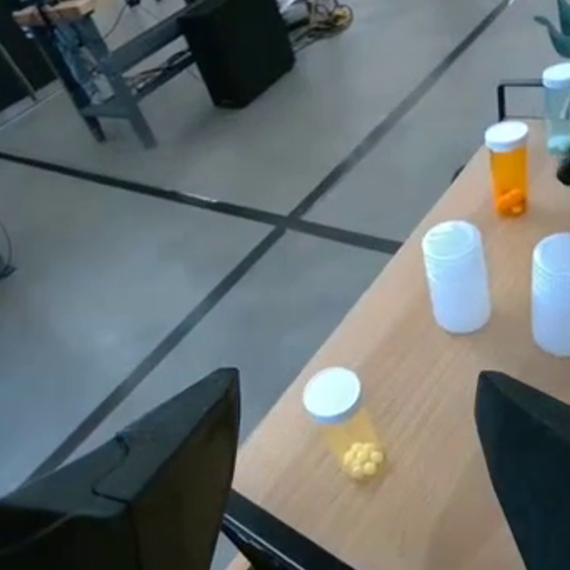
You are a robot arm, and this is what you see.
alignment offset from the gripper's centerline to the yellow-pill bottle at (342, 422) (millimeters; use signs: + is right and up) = [-1, -75]
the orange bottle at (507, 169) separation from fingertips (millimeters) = 298
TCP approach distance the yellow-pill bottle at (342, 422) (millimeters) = 108
